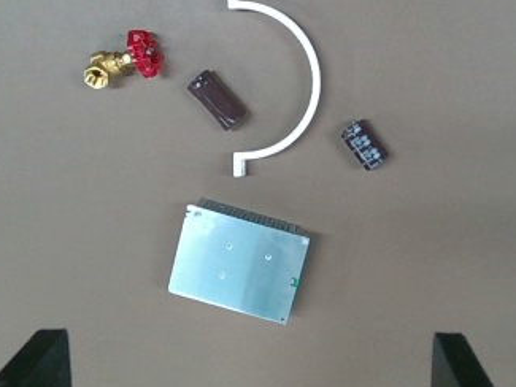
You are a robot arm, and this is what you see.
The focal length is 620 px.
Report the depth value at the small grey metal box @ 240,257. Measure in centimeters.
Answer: ~63.3 centimeters
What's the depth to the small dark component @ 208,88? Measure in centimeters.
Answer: ~63.6 centimeters
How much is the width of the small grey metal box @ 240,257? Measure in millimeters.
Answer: ~128 millimeters
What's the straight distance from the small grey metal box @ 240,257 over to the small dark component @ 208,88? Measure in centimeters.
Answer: ~17.8 centimeters
